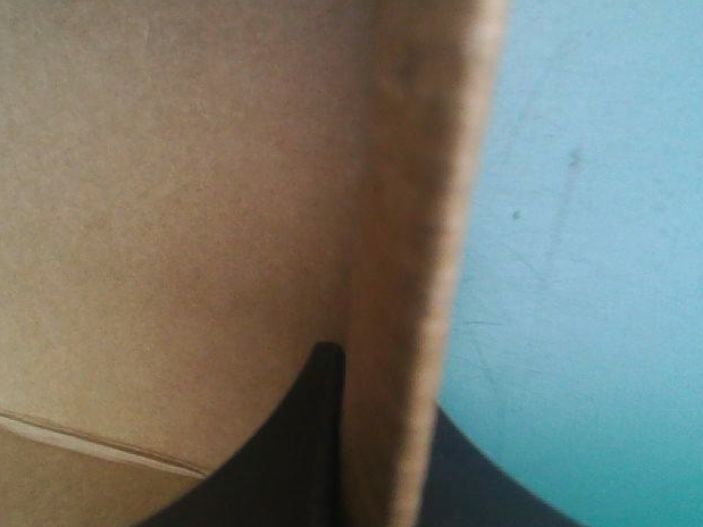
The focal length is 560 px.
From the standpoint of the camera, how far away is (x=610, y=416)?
10.81 inches

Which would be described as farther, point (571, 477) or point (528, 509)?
point (571, 477)

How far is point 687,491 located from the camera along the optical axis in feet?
0.906

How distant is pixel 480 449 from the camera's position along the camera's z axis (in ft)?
0.918

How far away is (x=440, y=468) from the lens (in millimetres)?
76

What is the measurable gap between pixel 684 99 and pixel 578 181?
6.0cm

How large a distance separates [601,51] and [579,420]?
175mm

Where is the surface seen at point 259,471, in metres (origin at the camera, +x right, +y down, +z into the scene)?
(-0.012, 0.027, 0.074)

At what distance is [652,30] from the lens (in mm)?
257

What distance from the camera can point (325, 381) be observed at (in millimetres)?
102

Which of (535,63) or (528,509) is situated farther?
(535,63)

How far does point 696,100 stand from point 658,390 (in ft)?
0.449

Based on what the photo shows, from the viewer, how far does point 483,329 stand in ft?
0.900

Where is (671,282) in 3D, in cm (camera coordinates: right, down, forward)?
(15.1, 0.9, 26.7)

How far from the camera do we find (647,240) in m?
0.266

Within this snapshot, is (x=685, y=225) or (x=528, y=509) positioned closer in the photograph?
(x=528, y=509)

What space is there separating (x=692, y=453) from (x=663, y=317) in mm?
67

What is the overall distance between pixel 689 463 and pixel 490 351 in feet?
0.355

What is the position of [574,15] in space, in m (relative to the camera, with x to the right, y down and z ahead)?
(0.104, -0.116, 0.258)

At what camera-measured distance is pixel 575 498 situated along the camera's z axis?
279 millimetres

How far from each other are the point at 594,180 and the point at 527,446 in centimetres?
13.2
